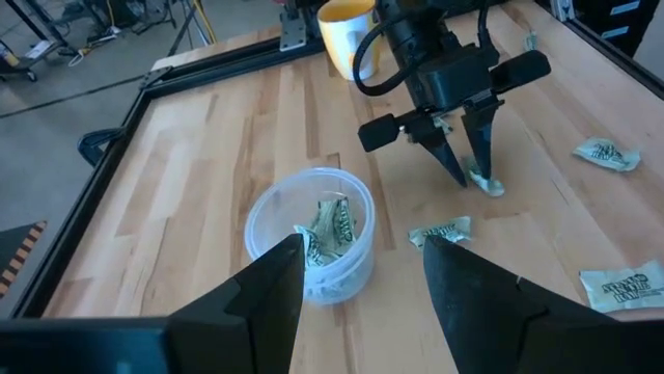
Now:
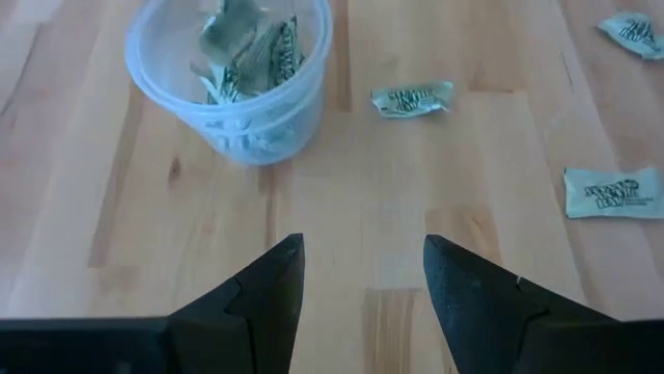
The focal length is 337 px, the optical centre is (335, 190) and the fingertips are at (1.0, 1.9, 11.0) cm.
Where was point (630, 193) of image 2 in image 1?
[642, 286]
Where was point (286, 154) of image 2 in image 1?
[353, 291]
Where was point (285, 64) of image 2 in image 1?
[345, 230]
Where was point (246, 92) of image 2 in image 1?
[325, 254]
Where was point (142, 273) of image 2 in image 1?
out of view
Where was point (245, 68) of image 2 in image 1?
[320, 237]
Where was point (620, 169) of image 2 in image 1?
[629, 266]
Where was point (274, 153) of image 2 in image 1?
[344, 292]
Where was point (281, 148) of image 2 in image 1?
[349, 287]
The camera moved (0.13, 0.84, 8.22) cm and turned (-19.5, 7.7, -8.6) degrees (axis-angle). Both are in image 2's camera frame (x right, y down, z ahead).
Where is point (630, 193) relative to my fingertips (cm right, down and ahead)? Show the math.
In image 1: (642, 286)
Lens distortion: small
Corrected for the turn = (642, 286) rotated by (19.5, -7.7, 8.6) degrees = (548, 201)
Disparity in x = 548 - 630 = -82 px
Pixels from centre = 548 - 335 = 213 px
Depth = (focal length · move right - pixels from centre · move ahead) / disparity = (337 · 0.13 - 213 · 8.22) / (-82) = (43.81 - 1750.86) / (-82) = -1707.05 / (-82) = 20.8 cm
Right of the camera ≈ 18.5 cm
Down from the camera ≈ 0.2 cm
From the fingertips = (right, down, depth) - fingertips = (18.5, 0.2, 20.8) - (1.0, 1.9, 11.0) = (17.5, -1.7, 9.8) cm
Between the fingers? no
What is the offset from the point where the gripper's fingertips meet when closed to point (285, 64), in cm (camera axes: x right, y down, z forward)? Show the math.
In image 1: (345, 230)
Lens distortion: small
Corrected for the turn = (345, 230) rotated by (19.5, -7.7, 8.6) degrees = (302, 112)
Disparity in y = 112 - 64 = 48 px
Pixels from centre = 112 - 190 = -78 px
Depth = (focal length · move down - pixels from centre · move ahead) / disparity = (337 · 0.84 - (-78) · 8.22) / 48 = (283.08 - (-641.16)) / 48 = 924.24 / 48 = 19.3 cm
Right of the camera = (x - centre x) · depth / focal length = (285 - 335) · 19.3 / 337 = -2.9 cm
Down from the camera = (y - centre y) · depth / focal length = (64 - 190) · 19.3 / 337 = -7.2 cm
From the fingertips = (right, down, depth) - fingertips = (-2.9, -7.2, 19.3) - (1.0, 1.9, 11.0) = (-3.9, -9.1, 8.3) cm
Between the fingers? no
